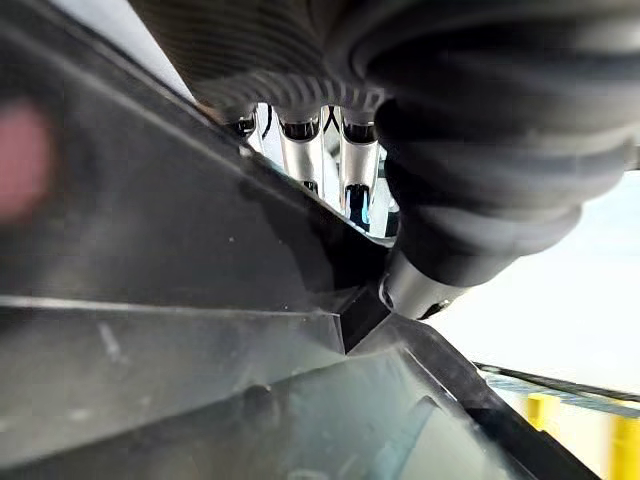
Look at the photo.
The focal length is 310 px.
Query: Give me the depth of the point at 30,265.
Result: The camera is 64 millimeters from the point at 30,265.
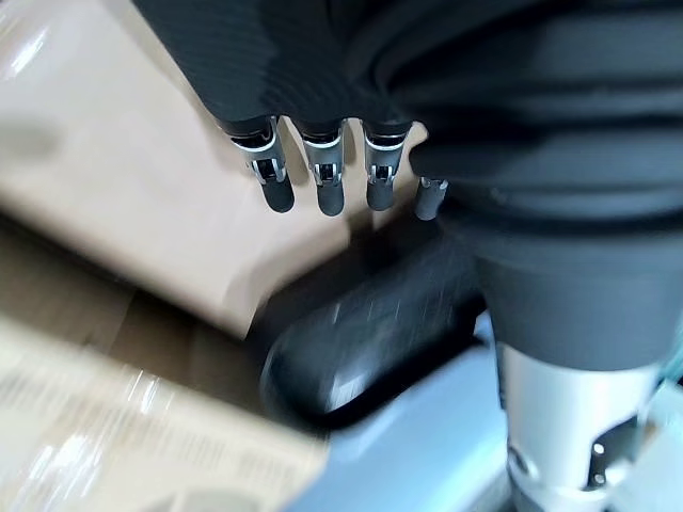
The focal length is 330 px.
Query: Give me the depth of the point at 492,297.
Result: The camera is 77 millimeters from the point at 492,297.
